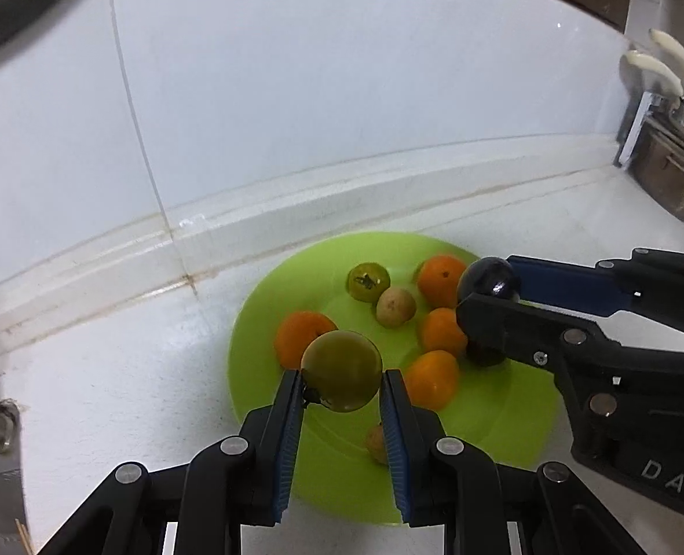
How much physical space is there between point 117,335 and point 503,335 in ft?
0.874

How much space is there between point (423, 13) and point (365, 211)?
18.5 cm

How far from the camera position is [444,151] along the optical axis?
1.084 ft

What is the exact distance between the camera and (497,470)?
0.211 ft

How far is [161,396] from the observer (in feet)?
0.682

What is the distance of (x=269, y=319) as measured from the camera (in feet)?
0.767

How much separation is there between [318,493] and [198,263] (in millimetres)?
200

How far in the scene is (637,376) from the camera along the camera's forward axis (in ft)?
0.202

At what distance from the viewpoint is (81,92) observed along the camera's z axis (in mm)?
155

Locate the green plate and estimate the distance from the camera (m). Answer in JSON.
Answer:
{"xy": [490, 435], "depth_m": 0.185}

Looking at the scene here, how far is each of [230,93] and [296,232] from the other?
0.131 m

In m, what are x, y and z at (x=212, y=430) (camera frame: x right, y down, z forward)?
(-0.080, 0.094, 0.195)

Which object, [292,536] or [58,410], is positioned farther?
[58,410]

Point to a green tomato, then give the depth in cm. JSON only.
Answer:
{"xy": [341, 371], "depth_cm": 10.7}

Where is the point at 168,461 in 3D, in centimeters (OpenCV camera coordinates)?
(-10.6, 11.2, 17.8)

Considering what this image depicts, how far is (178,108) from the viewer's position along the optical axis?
0.198 metres

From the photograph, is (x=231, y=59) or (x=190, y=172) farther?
(x=190, y=172)

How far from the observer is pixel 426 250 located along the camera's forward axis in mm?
282
